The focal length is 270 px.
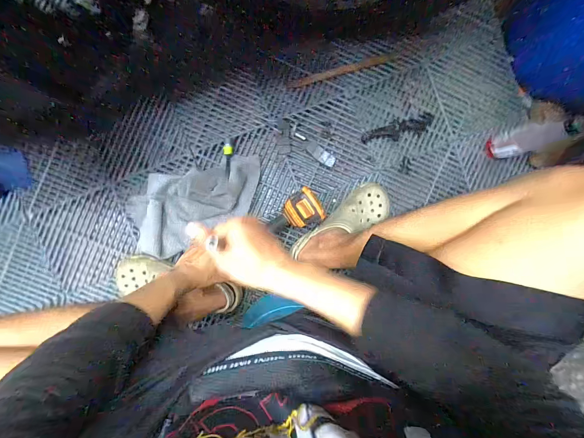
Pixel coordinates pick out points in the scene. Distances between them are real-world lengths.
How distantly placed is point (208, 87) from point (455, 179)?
0.617 meters

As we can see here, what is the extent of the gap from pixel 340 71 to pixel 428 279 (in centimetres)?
50.9

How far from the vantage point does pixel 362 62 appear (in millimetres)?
630

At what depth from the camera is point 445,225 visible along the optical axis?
0.369m

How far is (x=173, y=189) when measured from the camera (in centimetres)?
60.3

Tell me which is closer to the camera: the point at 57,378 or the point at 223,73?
the point at 57,378

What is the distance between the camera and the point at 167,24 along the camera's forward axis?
562 millimetres

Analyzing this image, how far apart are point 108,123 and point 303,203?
1.526ft

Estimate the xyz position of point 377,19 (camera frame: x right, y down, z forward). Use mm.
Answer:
(190, -444, 612)

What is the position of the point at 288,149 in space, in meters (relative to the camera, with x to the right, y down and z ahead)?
(-0.008, -0.160, 0.637)

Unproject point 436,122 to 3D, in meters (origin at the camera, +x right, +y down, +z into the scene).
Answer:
(0.340, -0.228, 0.648)

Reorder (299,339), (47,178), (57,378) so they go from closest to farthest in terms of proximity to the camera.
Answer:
1. (57,378)
2. (299,339)
3. (47,178)

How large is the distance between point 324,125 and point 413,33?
288 millimetres

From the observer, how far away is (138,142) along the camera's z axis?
24.13 inches

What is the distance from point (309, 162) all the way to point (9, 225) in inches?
26.50

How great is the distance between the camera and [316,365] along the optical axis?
29.3cm

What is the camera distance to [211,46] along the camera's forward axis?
0.596 meters

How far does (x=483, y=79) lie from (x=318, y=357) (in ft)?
2.396

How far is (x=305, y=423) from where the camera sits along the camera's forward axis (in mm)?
201

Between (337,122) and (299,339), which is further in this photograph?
(337,122)

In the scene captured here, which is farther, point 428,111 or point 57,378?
point 428,111

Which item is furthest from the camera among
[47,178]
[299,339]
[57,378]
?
[47,178]

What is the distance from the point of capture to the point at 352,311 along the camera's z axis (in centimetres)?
28.8
